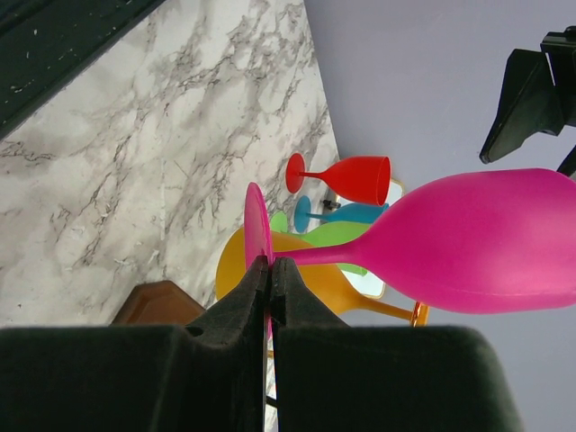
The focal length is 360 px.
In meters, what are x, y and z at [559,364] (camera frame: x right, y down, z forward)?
(0.533, 0.289, 0.692)

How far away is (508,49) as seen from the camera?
57.2 cm

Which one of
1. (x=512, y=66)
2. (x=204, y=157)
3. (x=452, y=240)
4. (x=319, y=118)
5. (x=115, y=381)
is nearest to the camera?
(x=115, y=381)

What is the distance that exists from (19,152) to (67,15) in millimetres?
113

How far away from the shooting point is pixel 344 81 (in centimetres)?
73.3

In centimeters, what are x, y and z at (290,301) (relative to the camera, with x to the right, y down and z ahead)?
(0.0, 2.2, 9.4)

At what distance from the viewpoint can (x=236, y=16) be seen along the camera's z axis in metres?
0.446

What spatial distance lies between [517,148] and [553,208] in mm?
101

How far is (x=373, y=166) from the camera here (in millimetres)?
557

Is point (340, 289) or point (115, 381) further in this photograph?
point (340, 289)

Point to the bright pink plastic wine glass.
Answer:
[477, 244]

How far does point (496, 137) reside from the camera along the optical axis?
0.230 meters

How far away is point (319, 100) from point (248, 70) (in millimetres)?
254

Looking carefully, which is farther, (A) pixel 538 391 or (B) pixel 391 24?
(A) pixel 538 391

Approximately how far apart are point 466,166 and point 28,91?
797mm

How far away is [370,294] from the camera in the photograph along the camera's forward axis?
0.864m

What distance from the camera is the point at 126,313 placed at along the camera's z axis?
353 millimetres

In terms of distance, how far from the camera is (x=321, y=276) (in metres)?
0.286
